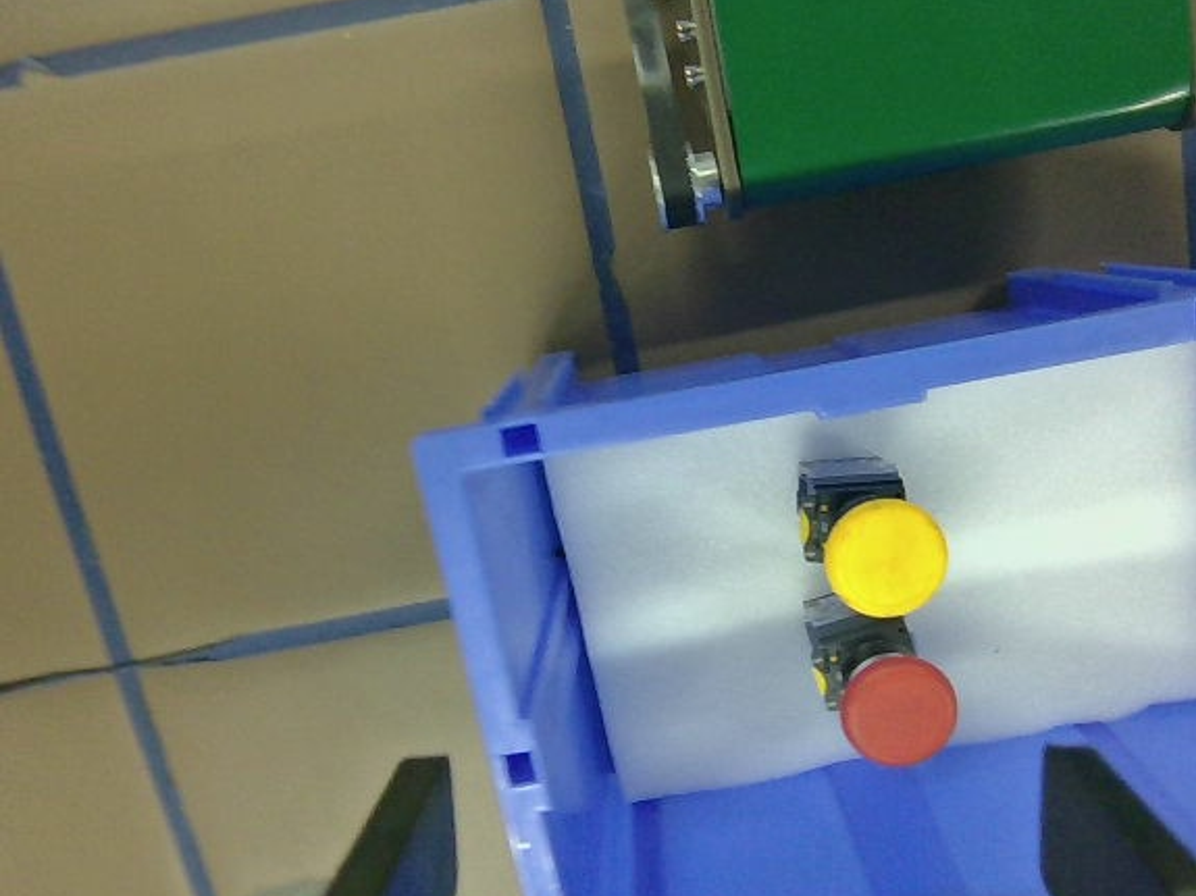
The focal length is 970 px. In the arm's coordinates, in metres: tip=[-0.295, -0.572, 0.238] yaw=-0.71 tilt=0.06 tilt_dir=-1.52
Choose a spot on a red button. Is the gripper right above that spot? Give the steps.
Red button: at (899, 705)
Spot straight below the gripper: (678, 489)
Gap right in the image ≈ 0.065 m
Gap up in the image ≈ -0.056 m
Image right, in the arm's axes = (cos(yaw), sin(yaw)) = (cos(-0.71), sin(-0.71)) = (0.758, -0.652)
Image up, in the arm's axes = (-sin(yaw), cos(yaw)) = (0.652, 0.758)
Move = gap right × image right + gap up × image up = 0.065 × (0.758, -0.652) + (-0.056) × (0.652, 0.758) = (0.013, -0.085) m
Target = tip + move = (-0.295, -0.572) + (0.013, -0.085) = (-0.282, -0.657) m
Length of the move = √(0.013² + (-0.085)²) = 0.086 m
Lined up (within 0.02 m)? 0.086 ≥ 0.02, so no
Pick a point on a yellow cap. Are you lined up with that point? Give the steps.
Yellow cap: at (885, 554)
Spot straight below the gripper: (678, 489)
Gap right in the image ≈ 0.060 m
Gap up in the image ≈ -0.005 m
Image right, in the arm's axes = (cos(yaw), sin(yaw)) = (cos(-0.71), sin(-0.71)) = (0.758, -0.652)
Image up, in the arm's axes = (-sin(yaw), cos(yaw)) = (0.652, 0.758)
Move = gap right × image right + gap up × image up = 0.060 × (0.758, -0.652) + (-0.005) × (0.652, 0.758) = (0.042, -0.043) m
Target = tip + move = (-0.295, -0.572) + (0.042, -0.043) = (-0.253, -0.615) m
Length of the move = √(0.042² + (-0.043)²) = 0.060 m
Lined up (within 0.02 m)? 0.060 ≥ 0.02, so no
